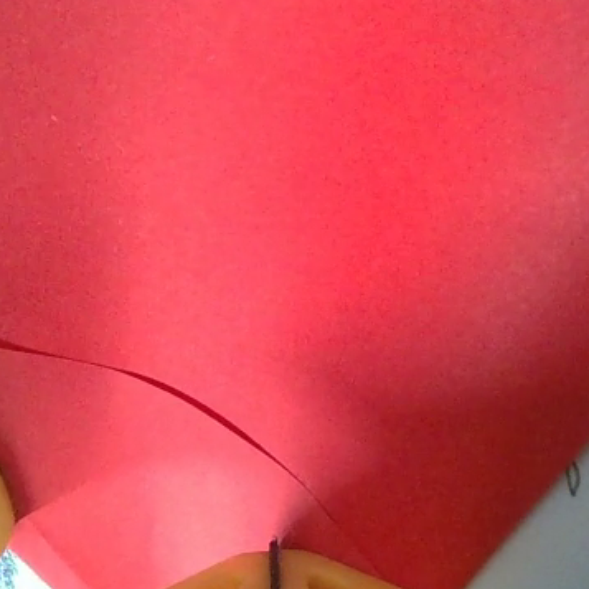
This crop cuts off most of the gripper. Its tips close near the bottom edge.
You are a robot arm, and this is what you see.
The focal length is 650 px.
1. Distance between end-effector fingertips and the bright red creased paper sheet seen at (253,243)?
about 51 millimeters
